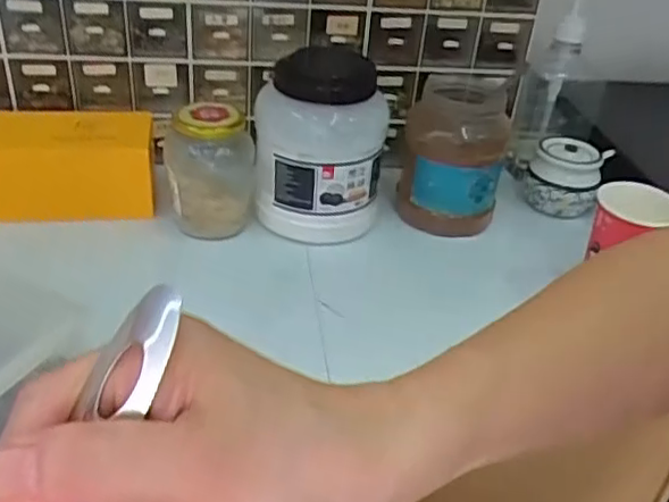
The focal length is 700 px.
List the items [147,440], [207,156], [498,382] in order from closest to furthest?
[147,440] → [498,382] → [207,156]

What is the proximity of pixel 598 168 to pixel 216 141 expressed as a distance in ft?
1.63

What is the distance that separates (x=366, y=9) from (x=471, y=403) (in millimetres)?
691

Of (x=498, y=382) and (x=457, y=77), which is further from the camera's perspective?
(x=457, y=77)

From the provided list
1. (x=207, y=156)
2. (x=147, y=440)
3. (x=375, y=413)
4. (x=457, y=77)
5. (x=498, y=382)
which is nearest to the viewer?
(x=147, y=440)

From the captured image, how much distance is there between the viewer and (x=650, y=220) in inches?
26.89

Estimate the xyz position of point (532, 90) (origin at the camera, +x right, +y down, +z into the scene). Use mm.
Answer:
(278, -226, 980)

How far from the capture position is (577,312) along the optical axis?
282 mm

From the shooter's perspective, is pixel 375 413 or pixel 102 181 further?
pixel 102 181

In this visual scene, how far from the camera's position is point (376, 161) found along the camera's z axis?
81.3 cm

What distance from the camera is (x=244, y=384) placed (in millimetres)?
203

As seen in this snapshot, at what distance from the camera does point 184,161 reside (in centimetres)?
76.6

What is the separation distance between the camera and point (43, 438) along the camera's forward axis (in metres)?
0.19

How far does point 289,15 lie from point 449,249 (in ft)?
1.13

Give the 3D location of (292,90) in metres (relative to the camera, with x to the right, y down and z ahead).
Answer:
(-0.045, -0.172, 0.746)

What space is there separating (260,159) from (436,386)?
2.012ft

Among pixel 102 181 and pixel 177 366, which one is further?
pixel 102 181

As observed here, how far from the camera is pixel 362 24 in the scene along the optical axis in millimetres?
850

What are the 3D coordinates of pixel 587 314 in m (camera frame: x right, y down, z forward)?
(0.103, 0.026, 0.282)

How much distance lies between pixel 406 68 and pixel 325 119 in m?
0.20

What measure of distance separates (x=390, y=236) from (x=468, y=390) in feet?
2.01

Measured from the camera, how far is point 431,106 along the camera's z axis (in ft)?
2.64

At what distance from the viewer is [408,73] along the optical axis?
90.6 cm
